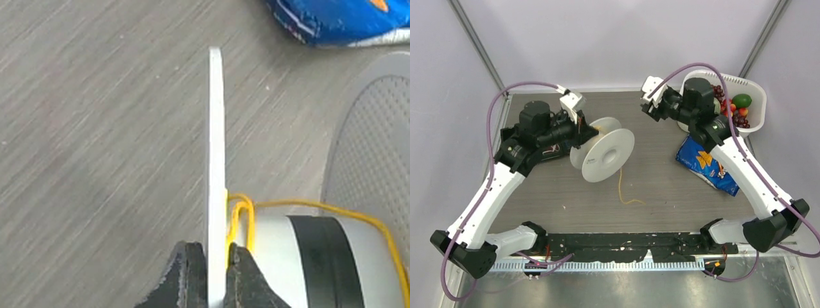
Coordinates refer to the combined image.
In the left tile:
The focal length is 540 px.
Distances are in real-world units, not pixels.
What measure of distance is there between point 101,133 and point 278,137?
0.544 ft

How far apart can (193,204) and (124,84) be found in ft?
0.446

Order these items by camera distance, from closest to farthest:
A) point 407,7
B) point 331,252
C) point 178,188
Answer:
point 331,252 < point 178,188 < point 407,7

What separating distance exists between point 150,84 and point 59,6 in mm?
126

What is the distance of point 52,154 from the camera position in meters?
0.479

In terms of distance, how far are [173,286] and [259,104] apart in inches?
17.00

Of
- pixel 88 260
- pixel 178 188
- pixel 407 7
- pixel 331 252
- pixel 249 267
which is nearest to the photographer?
pixel 249 267

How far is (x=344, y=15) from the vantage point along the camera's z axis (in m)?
0.525

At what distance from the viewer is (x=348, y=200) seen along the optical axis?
8.54 inches

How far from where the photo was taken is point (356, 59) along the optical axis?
56.2cm

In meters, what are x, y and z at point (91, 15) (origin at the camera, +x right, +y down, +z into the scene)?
(-0.112, -0.137, 0.547)

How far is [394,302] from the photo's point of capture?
159 millimetres

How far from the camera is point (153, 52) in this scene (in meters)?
0.536

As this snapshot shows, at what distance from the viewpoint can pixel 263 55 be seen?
21.70 inches

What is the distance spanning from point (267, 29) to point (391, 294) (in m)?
0.441

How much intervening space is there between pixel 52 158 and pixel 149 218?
101 mm

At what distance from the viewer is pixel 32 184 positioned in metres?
0.465

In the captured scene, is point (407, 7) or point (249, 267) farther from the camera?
point (407, 7)

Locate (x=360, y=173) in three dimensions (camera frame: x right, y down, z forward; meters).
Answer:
(0.060, 0.008, 0.204)

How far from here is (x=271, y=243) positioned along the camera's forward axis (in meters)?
0.173

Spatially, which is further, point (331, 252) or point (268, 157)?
point (268, 157)

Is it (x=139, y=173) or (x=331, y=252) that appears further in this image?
(x=139, y=173)

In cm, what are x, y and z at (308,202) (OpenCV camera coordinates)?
(9.4, 4.4, 48.0)
